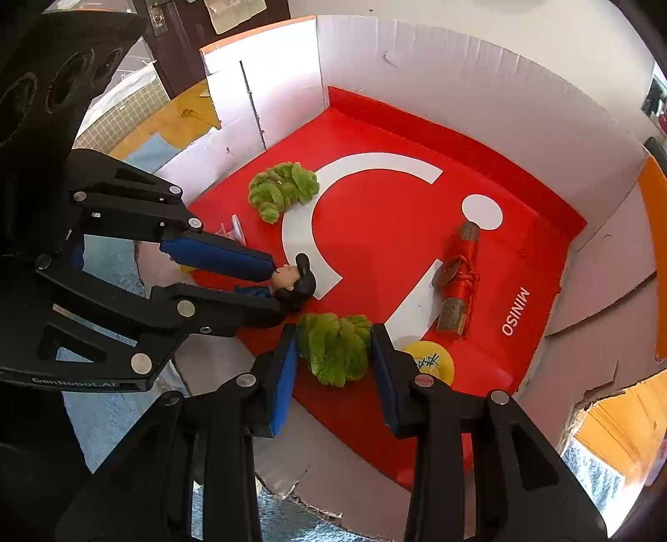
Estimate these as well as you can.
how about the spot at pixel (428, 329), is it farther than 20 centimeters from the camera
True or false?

false

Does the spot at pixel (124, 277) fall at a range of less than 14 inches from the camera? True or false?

true

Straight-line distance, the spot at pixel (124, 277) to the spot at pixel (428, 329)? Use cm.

23.6 centimeters

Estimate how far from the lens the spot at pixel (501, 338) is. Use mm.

116 millimeters

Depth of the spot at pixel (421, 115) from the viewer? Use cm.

16.7 centimeters

